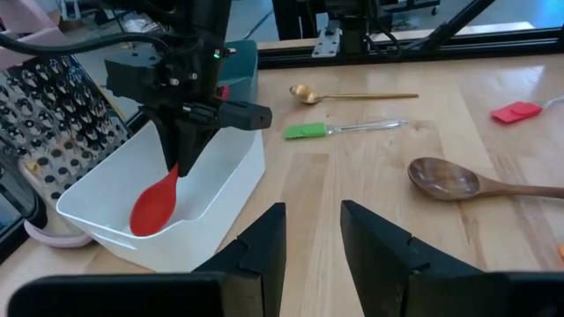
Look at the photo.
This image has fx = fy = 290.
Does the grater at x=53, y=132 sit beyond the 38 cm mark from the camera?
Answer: no
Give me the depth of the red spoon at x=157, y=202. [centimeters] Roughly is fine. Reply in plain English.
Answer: Roughly 30 cm from the viewpoint.
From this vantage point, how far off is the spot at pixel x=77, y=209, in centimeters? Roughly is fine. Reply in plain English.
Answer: Maybe 27 cm.
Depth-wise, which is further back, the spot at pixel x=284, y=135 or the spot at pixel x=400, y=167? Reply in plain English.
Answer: It would be the spot at pixel x=284, y=135.
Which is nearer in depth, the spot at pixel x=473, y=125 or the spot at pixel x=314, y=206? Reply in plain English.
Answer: The spot at pixel x=314, y=206 is in front.
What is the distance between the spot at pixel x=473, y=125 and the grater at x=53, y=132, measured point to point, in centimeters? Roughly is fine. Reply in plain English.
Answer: The distance is about 48 cm.
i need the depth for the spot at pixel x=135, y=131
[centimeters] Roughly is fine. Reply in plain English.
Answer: Its depth is about 51 cm.
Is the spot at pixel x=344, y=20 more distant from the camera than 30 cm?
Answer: yes
